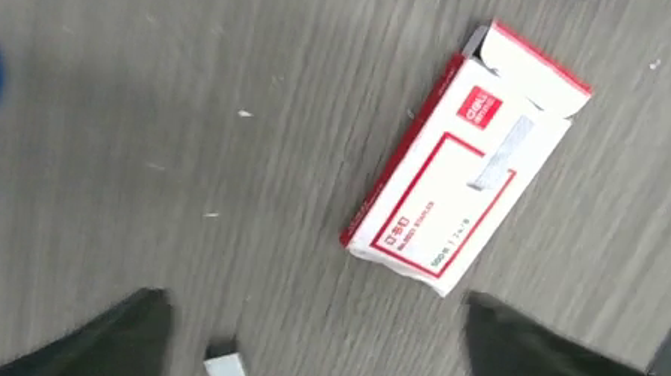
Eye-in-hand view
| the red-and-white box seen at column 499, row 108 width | 4 centimetres |
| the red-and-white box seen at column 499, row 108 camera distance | 17 centimetres |
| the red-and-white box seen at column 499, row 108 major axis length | 8 centimetres |
